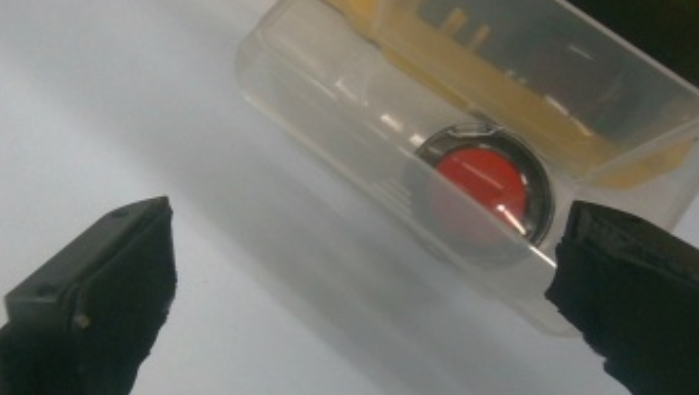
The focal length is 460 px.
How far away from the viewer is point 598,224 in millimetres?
87

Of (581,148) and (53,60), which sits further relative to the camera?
(53,60)

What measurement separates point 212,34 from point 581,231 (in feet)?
0.698

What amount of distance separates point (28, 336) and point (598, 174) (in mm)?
214

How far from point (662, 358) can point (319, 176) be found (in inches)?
6.64

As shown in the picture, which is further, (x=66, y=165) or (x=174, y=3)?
(x=174, y=3)

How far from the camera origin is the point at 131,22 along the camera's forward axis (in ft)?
0.784

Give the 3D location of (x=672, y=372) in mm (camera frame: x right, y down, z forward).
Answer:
(47, 26, 71)

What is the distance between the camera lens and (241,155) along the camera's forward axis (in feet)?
0.737

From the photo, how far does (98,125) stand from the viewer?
0.222m

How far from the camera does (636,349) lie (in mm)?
77

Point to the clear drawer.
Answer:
(495, 144)

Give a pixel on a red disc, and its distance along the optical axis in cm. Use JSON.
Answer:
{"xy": [482, 184], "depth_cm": 19.4}

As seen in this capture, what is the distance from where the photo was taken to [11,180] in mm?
211

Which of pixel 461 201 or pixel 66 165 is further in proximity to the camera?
pixel 66 165

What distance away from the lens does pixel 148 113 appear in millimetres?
226

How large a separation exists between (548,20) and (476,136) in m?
0.053

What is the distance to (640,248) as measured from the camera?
7.8 cm

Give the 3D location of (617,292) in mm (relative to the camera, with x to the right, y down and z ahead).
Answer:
(46, 16, 81)
